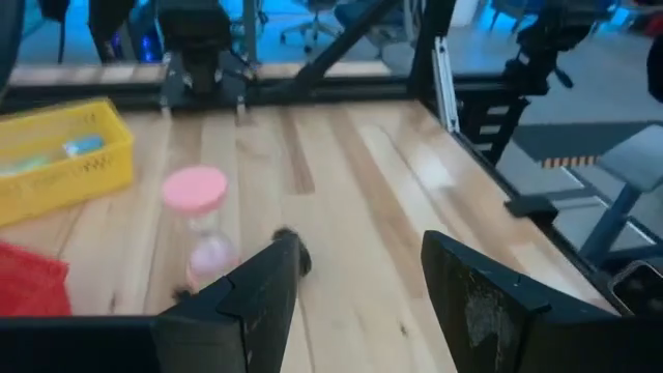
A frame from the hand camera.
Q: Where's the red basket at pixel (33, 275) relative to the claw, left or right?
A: left
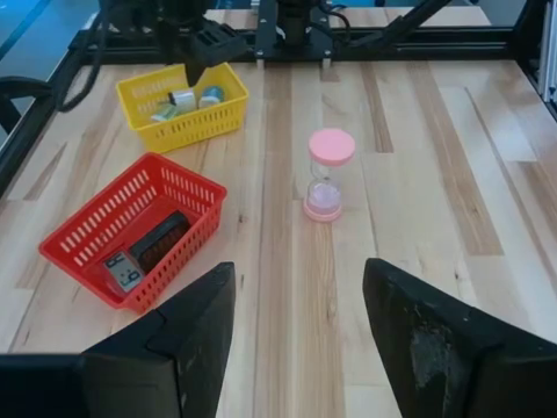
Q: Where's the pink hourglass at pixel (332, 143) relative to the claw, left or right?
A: right
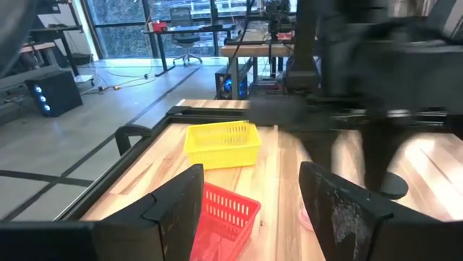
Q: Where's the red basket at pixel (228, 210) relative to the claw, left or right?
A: left
